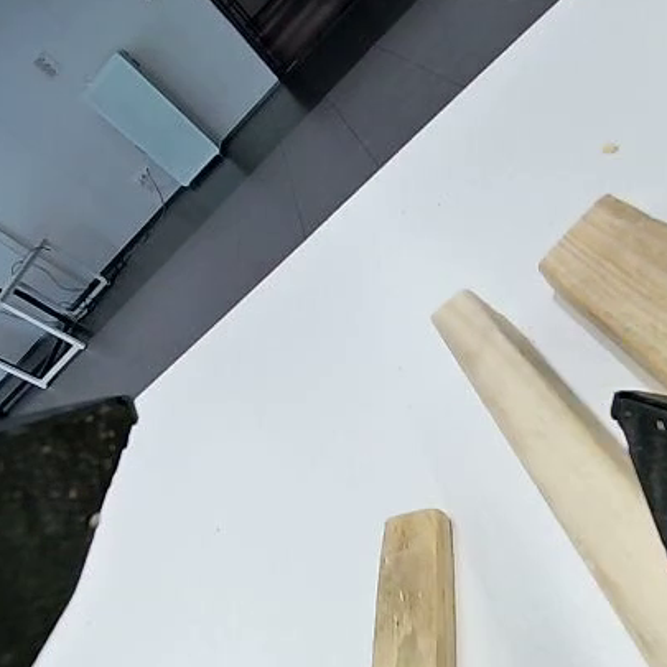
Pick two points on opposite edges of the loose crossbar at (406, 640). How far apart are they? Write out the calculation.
Real size ~ 2.6 cm
Opposite edges: (373, 640), (455, 640)
Size in the image = 455 - 373 = 82 px
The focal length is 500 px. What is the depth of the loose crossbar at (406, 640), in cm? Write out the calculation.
Depth = focal length * real size / size in the image = 500 * 2.6 / 82 = 15.9 cm
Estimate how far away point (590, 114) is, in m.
0.251
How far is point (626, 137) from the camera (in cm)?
22.4
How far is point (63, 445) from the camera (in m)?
0.075
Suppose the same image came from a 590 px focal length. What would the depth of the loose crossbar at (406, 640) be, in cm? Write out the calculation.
Depth = focal length * real size / size in the image = 590 * 2.6 / 82 = 18.7 cm
